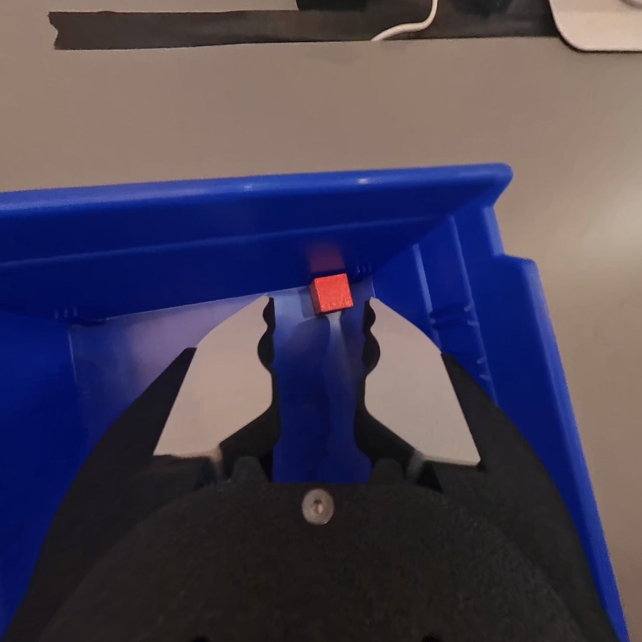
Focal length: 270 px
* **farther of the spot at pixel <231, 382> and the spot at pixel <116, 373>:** spot at pixel <116, 373>
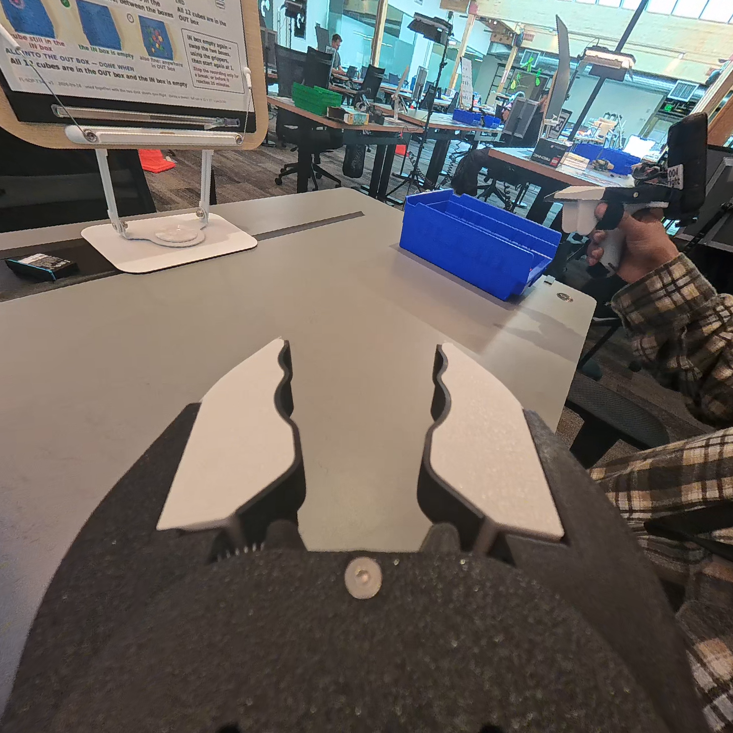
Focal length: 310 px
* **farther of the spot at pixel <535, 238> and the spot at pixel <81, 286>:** spot at pixel <535, 238>
